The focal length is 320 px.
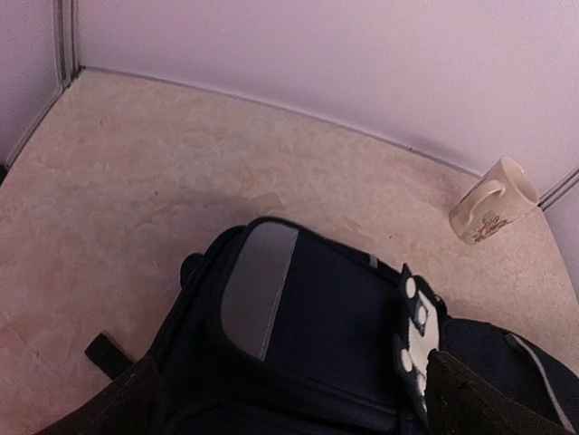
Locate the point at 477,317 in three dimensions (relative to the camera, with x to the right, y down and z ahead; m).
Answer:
(0.273, 0.145, 0.397)

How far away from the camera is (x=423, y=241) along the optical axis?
0.444 meters

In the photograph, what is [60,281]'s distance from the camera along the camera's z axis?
9.67 inches

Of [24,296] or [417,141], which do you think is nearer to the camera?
[24,296]

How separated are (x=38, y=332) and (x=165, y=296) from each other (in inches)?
5.15

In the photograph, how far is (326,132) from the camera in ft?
1.672

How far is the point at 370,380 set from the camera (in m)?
0.195

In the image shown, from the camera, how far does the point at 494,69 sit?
1.446 ft

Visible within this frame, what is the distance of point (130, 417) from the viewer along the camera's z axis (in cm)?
7.1

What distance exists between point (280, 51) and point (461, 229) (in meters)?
0.403

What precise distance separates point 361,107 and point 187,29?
0.317m

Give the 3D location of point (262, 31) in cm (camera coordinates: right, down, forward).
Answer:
(-4.0, -27.2, 41.1)

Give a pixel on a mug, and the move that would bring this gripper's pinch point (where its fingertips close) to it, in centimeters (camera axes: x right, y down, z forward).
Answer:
[493,202], offset (29.9, -7.4, 31.3)

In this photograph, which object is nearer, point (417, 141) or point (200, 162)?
point (200, 162)

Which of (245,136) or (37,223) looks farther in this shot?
(245,136)

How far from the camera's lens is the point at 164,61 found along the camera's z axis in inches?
17.36

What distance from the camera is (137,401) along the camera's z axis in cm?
7.5

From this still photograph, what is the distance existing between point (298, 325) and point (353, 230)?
8.77 inches
